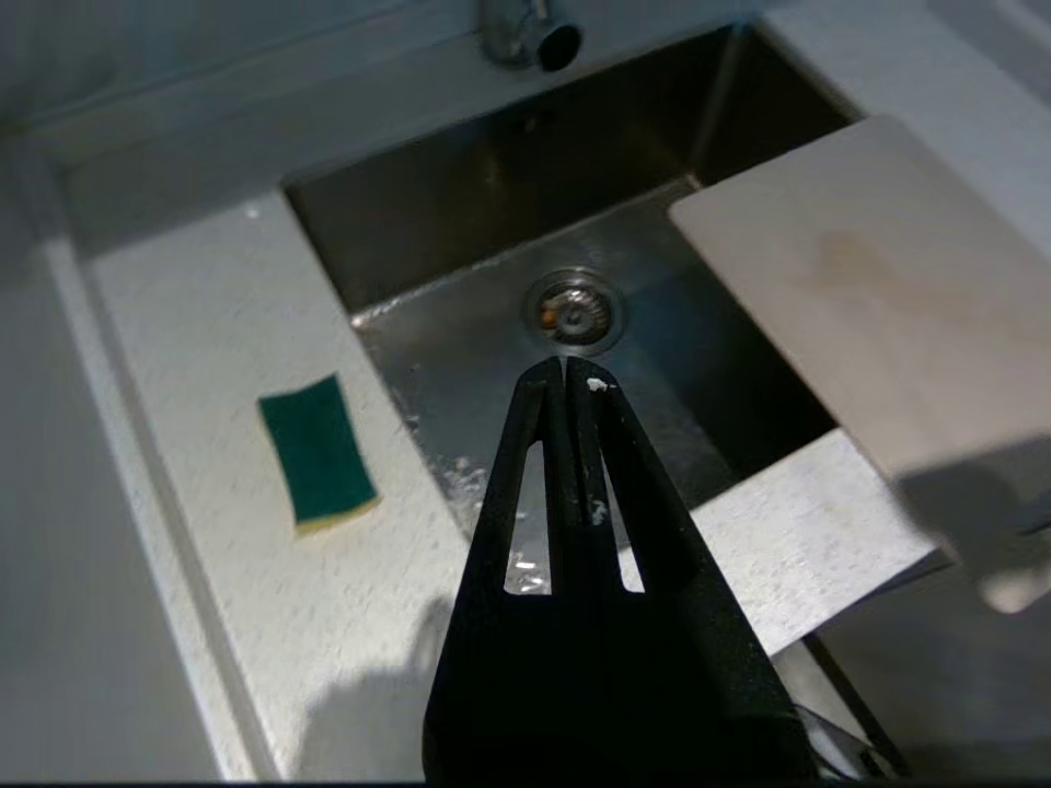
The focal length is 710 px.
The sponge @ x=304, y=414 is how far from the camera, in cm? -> I'd estimate 48.6 centimeters.
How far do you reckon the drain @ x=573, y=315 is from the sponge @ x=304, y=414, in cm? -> About 39.2 centimeters apart.
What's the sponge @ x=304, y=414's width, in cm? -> It measures about 4.9 centimeters.
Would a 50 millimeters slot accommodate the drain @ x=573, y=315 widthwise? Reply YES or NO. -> NO.
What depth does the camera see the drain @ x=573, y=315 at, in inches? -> 31.4 inches.
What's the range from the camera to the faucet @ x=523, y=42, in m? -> 0.591 meters, roughly.
